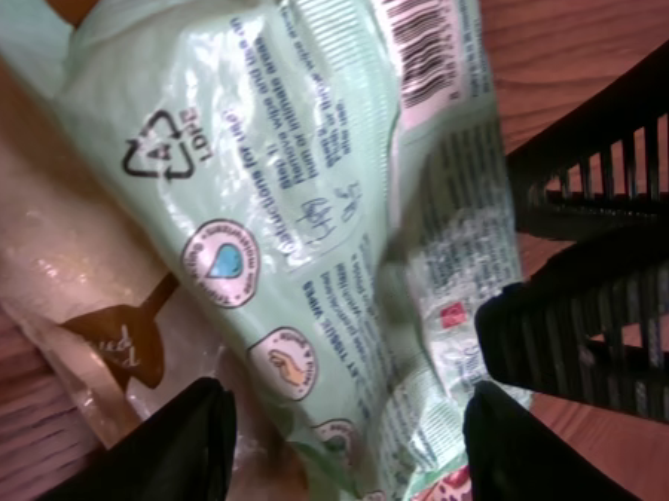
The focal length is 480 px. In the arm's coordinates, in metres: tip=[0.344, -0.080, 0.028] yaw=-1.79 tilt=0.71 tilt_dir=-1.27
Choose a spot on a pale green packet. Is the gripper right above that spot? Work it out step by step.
Pale green packet: pixel (254, 89)
Where the gripper would land: (335, 405)
Gap right in the picture ~ -0.022 m
Gap up in the picture ~ 0.058 m
Picture right, in the arm's axes = (cos(yaw), sin(yaw)) = (cos(-1.79), sin(-1.79)) = (-0.217, -0.976)
Picture up, in the arm's axes = (-sin(yaw), cos(yaw)) = (0.976, -0.217)
Move = gap right * picture right + gap up * picture up = -0.022 * (-0.217, -0.976) + 0.058 * (0.976, -0.217) = (0.061, 0.009) m
Target = tip + move = (0.344, -0.080) + (0.061, 0.009) = (0.405, -0.071) m
Length of the move = sqrt(0.061**2 + 0.009**2) = 0.062 m
Lined up (within 0.02 m)? 0.062 >= 0.02, so no
